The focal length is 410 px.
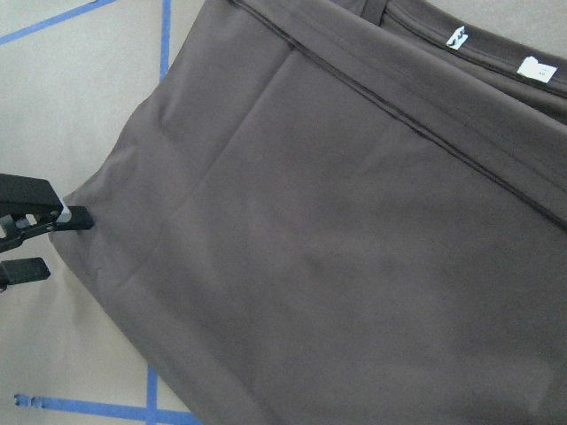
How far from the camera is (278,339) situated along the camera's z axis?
28.9cm

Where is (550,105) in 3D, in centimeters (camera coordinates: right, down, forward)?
(16.3, -6.5, 25.1)

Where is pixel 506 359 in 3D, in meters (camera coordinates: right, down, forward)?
(0.128, 0.086, 0.236)

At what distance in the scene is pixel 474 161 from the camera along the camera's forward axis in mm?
263

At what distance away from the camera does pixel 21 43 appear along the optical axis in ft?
1.53

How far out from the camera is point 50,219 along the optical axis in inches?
12.97

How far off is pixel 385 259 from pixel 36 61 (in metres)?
0.43

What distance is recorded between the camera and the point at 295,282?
291 mm

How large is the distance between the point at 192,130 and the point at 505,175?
0.24m

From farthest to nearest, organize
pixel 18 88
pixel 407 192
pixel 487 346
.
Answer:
pixel 18 88 → pixel 407 192 → pixel 487 346

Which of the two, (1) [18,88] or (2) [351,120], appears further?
(1) [18,88]

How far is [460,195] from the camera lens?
0.26 meters

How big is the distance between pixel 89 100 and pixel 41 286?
187mm

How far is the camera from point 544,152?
0.25 meters

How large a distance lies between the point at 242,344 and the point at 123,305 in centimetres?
11.6

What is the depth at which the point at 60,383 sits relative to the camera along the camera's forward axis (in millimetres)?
358

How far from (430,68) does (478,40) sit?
3.5cm

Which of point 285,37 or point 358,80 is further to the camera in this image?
point 285,37

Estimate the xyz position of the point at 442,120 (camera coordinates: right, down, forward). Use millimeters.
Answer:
(106, -61, 275)

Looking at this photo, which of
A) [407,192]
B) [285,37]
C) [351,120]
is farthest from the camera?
[285,37]

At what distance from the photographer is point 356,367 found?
0.27 m

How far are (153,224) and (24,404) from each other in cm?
20.8

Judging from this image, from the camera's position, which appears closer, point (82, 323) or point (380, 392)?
point (380, 392)
